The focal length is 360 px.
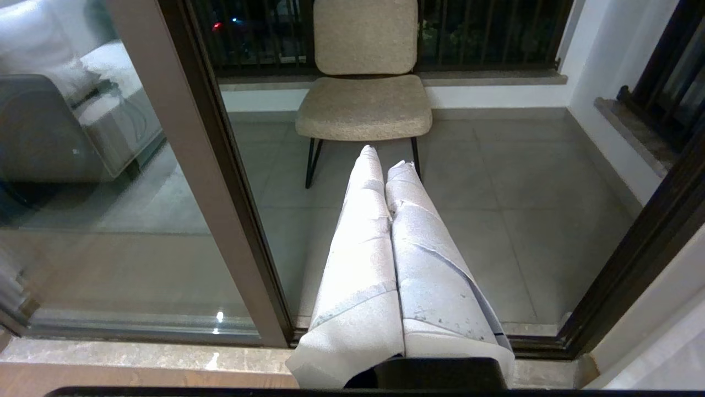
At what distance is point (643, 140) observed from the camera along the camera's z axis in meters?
1.401

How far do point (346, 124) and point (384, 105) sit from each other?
0.220 metres

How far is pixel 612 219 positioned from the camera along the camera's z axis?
4.996ft

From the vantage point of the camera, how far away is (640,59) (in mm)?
1523

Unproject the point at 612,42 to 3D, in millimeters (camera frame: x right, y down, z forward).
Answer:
(1212, -775, 1662)

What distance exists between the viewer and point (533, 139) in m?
1.928

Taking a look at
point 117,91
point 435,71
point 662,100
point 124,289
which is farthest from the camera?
point 435,71

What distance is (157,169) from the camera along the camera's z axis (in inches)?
28.34

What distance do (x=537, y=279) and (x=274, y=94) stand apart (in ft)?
5.570

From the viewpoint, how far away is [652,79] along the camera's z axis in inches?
58.05

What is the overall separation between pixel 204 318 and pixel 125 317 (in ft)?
0.911

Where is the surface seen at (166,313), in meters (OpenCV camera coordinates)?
(-0.605, 0.343, 1.142)

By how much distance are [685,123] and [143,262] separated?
1921 millimetres

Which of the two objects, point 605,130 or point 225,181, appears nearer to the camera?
point 225,181

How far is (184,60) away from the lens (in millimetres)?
540

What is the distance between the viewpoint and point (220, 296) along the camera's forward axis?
104.9cm

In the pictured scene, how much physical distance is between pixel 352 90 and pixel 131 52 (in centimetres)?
131.9

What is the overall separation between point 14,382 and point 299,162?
4.572 feet

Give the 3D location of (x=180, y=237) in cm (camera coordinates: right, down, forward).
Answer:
(-42.4, 7.6, 86.5)

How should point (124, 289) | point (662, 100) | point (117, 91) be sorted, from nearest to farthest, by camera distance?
point (117, 91) < point (124, 289) < point (662, 100)

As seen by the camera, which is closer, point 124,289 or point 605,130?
point 124,289

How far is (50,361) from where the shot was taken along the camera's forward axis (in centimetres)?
116.3

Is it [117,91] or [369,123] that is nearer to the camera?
[117,91]
